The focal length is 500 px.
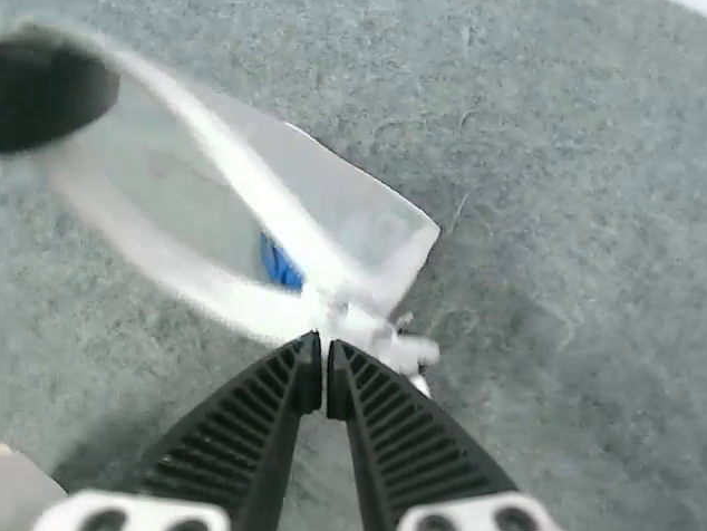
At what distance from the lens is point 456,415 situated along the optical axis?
0.917ft

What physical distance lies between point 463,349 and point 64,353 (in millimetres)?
240

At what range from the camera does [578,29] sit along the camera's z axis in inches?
14.42

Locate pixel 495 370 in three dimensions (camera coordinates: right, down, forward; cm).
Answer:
(8.1, 6.0, 28.6)

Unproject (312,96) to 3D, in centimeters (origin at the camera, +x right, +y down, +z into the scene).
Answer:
(-2.9, -12.3, 36.7)

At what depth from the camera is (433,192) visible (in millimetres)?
327

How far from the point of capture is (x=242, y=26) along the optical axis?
39.4 cm

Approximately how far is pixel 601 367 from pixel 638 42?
23.9cm

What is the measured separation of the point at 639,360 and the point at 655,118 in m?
0.167

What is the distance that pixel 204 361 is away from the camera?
30.1 cm

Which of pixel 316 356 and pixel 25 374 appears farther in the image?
pixel 25 374

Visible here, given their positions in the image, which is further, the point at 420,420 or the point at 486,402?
the point at 486,402

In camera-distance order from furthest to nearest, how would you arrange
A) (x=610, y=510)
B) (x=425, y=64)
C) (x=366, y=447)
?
1. (x=425, y=64)
2. (x=610, y=510)
3. (x=366, y=447)

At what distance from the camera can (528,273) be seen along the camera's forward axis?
0.994 ft

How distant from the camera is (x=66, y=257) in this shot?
1.090 feet

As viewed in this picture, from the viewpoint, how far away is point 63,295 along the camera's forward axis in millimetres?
323

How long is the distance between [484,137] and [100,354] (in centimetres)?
28.1

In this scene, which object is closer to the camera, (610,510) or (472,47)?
(610,510)

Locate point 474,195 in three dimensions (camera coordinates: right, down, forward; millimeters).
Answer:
(78, -45, 324)

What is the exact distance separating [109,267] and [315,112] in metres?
0.173

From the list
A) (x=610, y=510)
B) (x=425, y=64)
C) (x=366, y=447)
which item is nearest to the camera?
(x=366, y=447)

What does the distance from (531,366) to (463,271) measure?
6.7 cm

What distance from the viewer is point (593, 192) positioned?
0.319 metres
